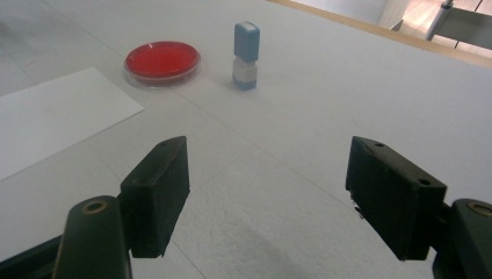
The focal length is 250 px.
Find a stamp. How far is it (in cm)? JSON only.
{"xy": [246, 55], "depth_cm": 23.1}
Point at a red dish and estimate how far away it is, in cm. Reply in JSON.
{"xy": [161, 62], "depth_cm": 26.9}
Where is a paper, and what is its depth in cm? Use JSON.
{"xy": [52, 116], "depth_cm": 21.9}
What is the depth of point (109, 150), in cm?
19.4
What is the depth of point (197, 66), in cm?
28.7
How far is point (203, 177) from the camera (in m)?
0.179
